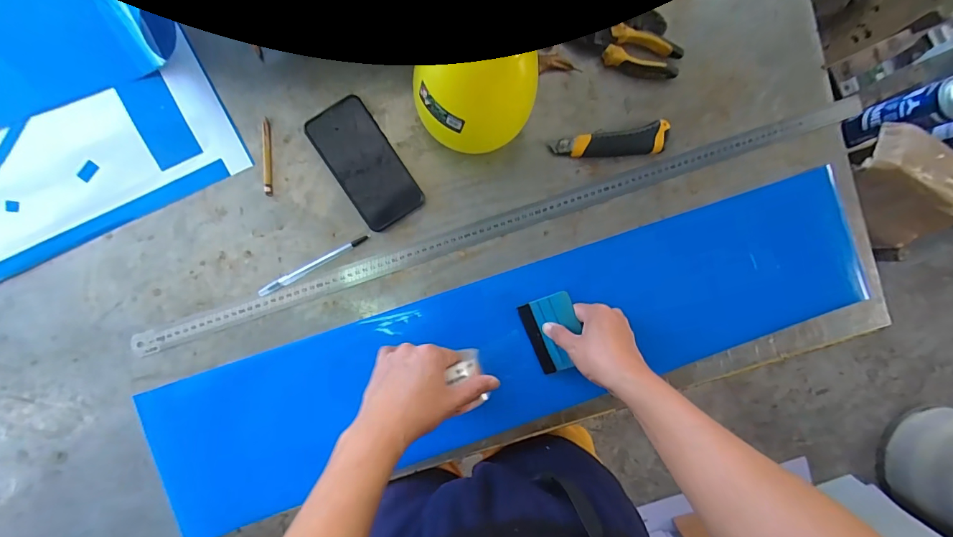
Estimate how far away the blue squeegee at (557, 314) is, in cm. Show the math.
Opposite edges: (542, 297), (572, 368)
Actual span across the view ≈ 9.9 cm
Apparent span = √((572 - 542)² + (368 - 297)²) = 77 px
Focal length ≈ 410 px
Depth = focal length × actual span / apparent span = 410 × 9.9 / 77 = 52.7 cm
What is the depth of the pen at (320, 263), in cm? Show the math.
Opposite edges: (258, 294), (369, 237)
Actual span across the view ≈ 15.9 cm
Apparent span = √((369 - 258)² + (294 - 237)²) = 125 px
Depth = focal length × actual span / apparent span = 410 × 15.9 / 125 = 52.2 cm
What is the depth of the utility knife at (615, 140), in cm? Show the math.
Opposite edges: (547, 149), (670, 126)
Actual span across the view ≈ 16.7 cm
Apparent span = √((670 - 547)² + (149 - 126)²) = 125 px
Depth = focal length × actual span / apparent span = 410 × 16.7 / 125 = 54.8 cm
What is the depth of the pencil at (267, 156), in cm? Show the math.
Opposite edges: (266, 117), (268, 196)
Actual span across the view ≈ 10.0 cm
Apparent span = √((268 - 266)² + (196 - 117)²) = 79 px
Depth = focal length × actual span / apparent span = 410 × 10.0 / 79 = 51.9 cm
